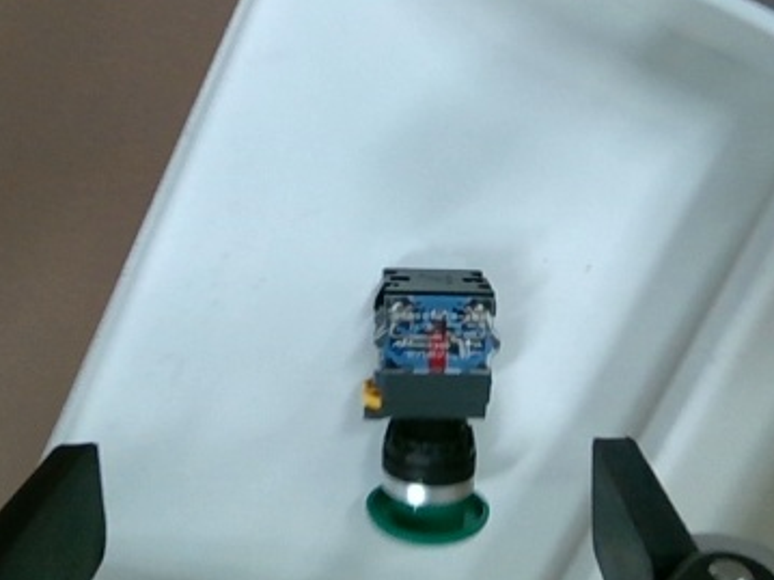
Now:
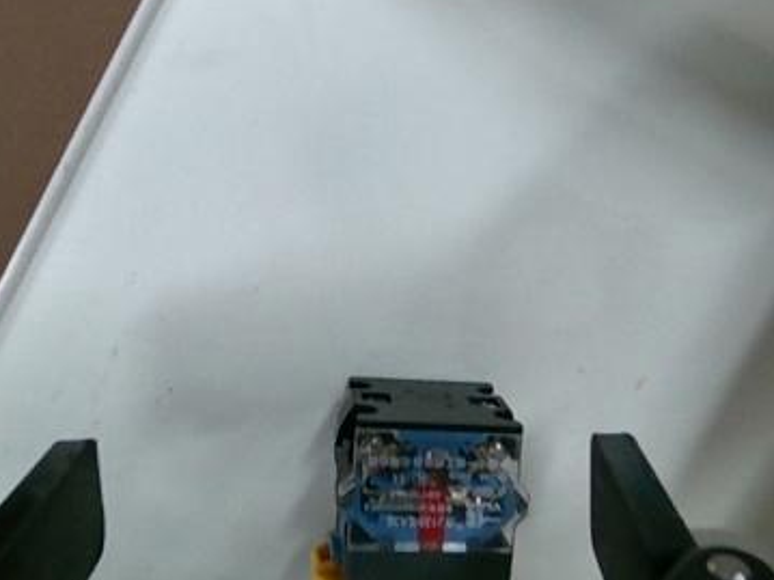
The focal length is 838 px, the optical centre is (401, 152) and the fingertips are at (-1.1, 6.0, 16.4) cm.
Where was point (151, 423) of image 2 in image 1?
[253, 301]
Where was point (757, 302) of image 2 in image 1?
[673, 210]
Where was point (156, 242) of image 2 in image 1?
[248, 182]
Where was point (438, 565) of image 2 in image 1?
[442, 383]
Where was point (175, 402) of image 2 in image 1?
[268, 286]
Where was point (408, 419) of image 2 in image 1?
[419, 289]
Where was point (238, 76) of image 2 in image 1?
[297, 67]
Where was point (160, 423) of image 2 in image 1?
[258, 300]
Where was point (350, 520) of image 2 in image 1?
[384, 355]
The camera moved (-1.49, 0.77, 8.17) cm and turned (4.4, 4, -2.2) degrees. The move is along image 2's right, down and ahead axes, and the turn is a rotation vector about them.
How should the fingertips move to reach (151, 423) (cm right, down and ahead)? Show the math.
Same point in image 1: (253, 301)
Lens distortion: small
Without the rotation = (253, 301) rotated by (-4.4, -4, 2.2) degrees = (182, 364)
Parallax in y = 364 - 423 = -59 px
Pixels from centre = 364 - 152 = 212 px
Depth = (focal length * move down - pixels from centre * move ahead) / parallax = (838 * 0.77 - 212 * 8.17) / (-59) = (645.26 - 1732.04) / (-59) = -1086.78 / (-59) = 18.4 cm
Right of the camera = (x - centre x) * depth / focal length = (151 - 401) * 18.4 / 838 = -5.5 cm
Down from the camera = (y - centre y) * depth / focal length = (423 - 152) * 18.4 / 838 = 6.0 cm
From the fingertips = (right, down, depth) - fingertips = (-5.5, 6.0, 18.4) - (-1.1, 6.0, 16.4) = (-4.4, 0.0, 2.0) cm
Is that point where the fingertips would close? no
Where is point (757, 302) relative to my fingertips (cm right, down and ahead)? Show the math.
Same point in image 1: (673, 210)
Lens distortion: small
Without the rotation = (673, 210) rotated by (-4.4, -4, 2.2) degrees = (608, 283)
Parallax in x = 608 - 757 = -149 px
Pixels from centre = 608 - 401 = 207 px
Depth = (focal length * move right - pixels from centre * move ahead) / parallax = (838 * (-1.49) - 207 * 8.17) / (-149) = (-1248.62 - 1691.19) / (-149) = -2939.81 / (-149) = 19.7 cm
Right of the camera = (x - centre x) * depth / focal length = (757 - 401) * 19.7 / 838 = 8.4 cm
Down from the camera = (y - centre y) * depth / focal length = (302 - 152) * 19.7 / 838 = 3.5 cm
From the fingertips = (right, down, depth) - fingertips = (8.4, 3.5, 19.7) - (-1.1, 6.0, 16.4) = (9.5, -2.5, 3.3) cm
Is that point where the fingertips would close? no
